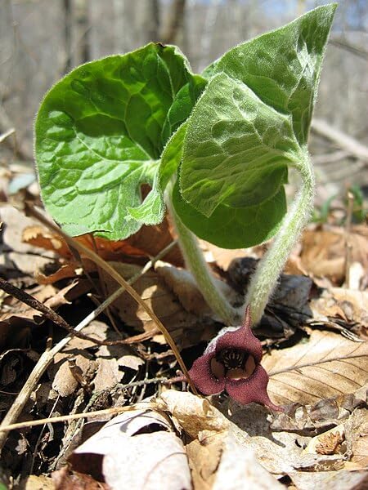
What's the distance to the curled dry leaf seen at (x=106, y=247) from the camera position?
~28.7 cm
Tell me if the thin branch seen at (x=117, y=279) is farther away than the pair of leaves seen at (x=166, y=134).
no
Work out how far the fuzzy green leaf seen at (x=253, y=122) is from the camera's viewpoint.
~22.4 cm
